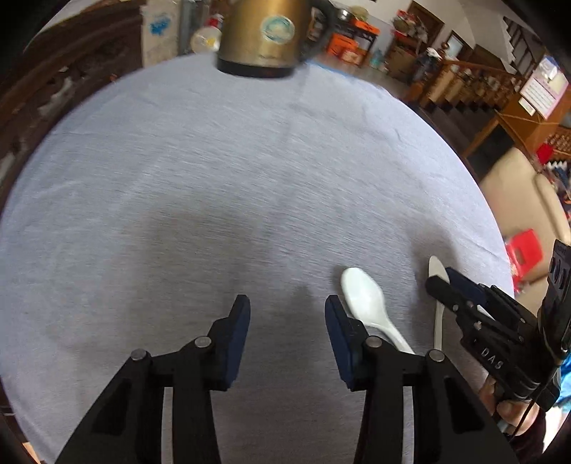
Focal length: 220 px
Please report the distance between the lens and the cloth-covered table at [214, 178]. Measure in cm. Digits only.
18.6
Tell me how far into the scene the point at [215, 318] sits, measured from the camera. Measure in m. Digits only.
0.137
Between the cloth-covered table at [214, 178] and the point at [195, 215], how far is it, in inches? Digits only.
1.6
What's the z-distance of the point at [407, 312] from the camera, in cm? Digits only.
17.1
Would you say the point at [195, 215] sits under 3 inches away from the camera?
no
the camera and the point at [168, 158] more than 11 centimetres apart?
yes
